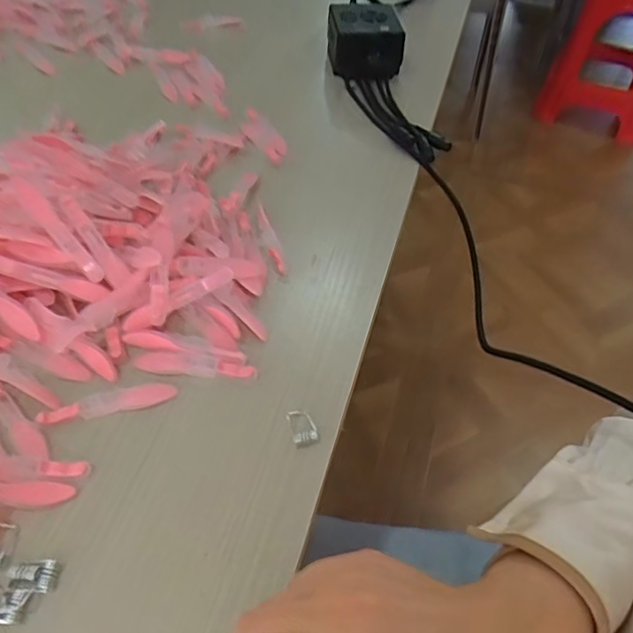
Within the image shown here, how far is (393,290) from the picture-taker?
53.00 inches

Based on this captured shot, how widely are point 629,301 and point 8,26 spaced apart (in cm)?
141.7

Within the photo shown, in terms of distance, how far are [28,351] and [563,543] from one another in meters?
0.33

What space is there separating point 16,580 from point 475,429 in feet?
3.25

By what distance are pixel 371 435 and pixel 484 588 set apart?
93.3 centimetres

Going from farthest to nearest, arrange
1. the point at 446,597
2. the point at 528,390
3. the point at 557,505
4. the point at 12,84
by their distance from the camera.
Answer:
the point at 528,390
the point at 12,84
the point at 557,505
the point at 446,597

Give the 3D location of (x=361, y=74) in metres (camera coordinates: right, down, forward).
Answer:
(0.050, -0.268, 0.607)

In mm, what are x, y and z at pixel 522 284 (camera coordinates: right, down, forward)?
(534, -83, 1379)

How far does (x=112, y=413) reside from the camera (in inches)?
12.68

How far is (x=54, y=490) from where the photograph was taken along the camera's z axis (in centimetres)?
28.9

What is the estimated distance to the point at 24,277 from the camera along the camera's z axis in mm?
351

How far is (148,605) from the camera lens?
26.0cm

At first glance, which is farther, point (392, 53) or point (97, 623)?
point (392, 53)

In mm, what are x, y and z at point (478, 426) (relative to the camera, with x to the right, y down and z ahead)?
(344, 234, 1121)

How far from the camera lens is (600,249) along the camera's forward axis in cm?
148.1

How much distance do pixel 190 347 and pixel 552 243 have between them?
134.4 centimetres

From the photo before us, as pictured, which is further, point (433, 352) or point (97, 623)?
point (433, 352)

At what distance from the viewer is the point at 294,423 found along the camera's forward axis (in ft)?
1.06

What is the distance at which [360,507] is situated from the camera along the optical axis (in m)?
1.05

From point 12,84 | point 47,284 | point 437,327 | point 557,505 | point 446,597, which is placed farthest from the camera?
point 437,327

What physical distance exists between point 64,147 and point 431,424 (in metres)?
0.93

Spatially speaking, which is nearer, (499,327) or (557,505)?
(557,505)

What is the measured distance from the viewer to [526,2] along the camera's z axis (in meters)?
2.05
